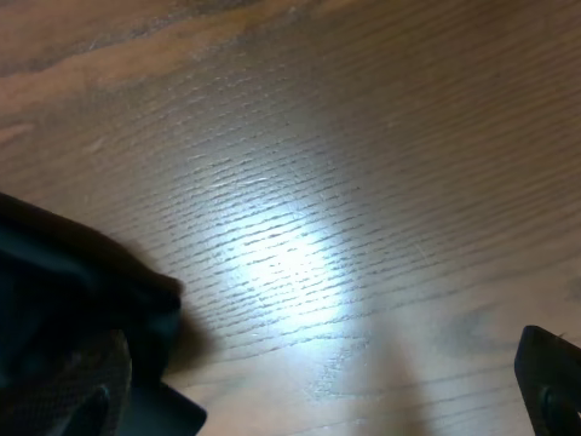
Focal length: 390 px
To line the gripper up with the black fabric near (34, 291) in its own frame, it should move 0.151 m left and 0.050 m down.
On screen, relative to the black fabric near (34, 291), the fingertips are lower.
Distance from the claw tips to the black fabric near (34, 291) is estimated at 0.186 m.
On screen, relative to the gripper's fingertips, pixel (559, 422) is lower.
